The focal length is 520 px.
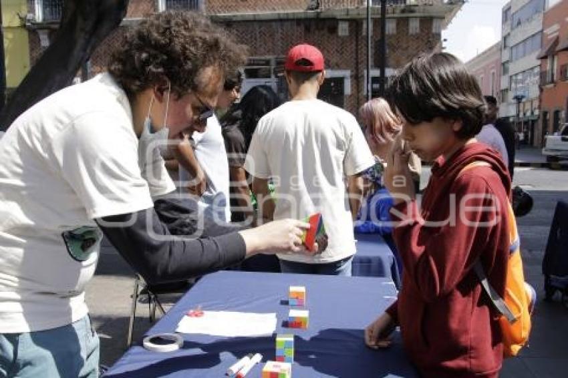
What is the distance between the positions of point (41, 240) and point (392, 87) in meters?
1.01

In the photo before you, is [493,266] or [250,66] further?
[250,66]

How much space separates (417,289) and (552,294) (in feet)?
12.6

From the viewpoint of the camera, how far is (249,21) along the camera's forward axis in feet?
54.5

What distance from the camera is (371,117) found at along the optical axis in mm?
3736

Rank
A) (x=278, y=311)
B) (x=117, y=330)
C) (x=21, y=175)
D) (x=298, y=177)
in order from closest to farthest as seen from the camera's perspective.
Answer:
(x=21, y=175), (x=278, y=311), (x=298, y=177), (x=117, y=330)

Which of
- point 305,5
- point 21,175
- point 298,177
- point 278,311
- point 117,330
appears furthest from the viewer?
point 305,5

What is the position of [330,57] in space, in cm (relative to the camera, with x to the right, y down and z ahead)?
(149, -423, 1667)

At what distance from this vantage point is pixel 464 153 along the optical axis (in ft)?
4.48

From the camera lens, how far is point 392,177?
1524 millimetres

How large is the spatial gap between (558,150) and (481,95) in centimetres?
1987

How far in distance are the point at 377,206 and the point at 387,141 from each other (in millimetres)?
492

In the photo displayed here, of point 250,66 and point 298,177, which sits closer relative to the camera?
point 298,177

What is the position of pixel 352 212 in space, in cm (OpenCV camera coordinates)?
(39, 13, 294)

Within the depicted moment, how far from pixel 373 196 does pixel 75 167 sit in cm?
287

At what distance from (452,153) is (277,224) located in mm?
533

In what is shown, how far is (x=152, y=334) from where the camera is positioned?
176 centimetres

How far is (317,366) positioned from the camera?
5.11 feet

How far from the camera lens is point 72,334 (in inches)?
56.8

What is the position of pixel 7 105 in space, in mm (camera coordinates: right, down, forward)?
(-3177, -954, 5965)

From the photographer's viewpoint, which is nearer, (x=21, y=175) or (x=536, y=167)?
(x=21, y=175)

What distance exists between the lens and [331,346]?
5.53 ft

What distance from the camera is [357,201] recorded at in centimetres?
292
